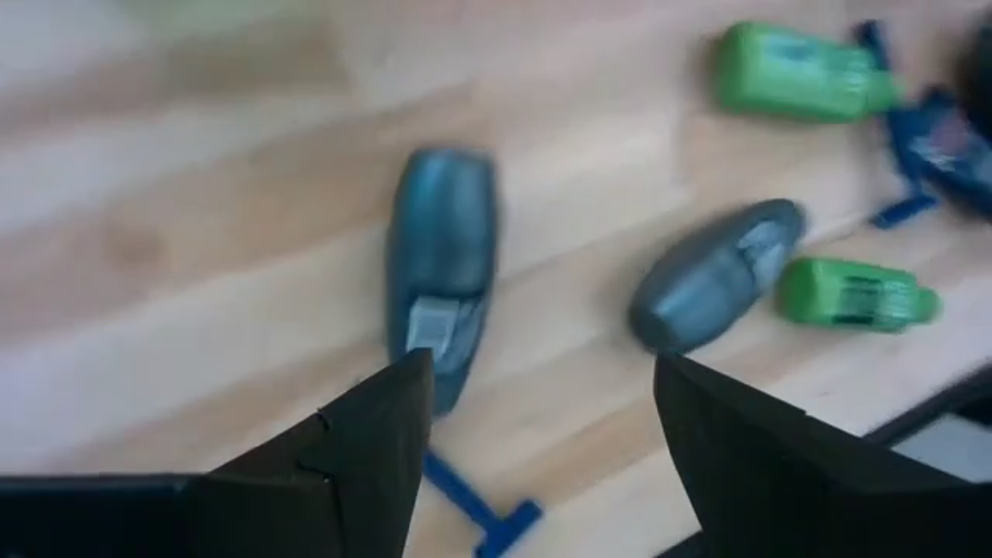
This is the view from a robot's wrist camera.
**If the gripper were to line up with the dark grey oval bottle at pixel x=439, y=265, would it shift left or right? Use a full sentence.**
With respect to the fingers, the dark grey oval bottle at pixel x=439, y=265 is located on the left.

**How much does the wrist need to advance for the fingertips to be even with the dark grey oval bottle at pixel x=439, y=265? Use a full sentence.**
Depth-wise, along the approach, the dark grey oval bottle at pixel x=439, y=265 lies in front of the fingers by 81mm.

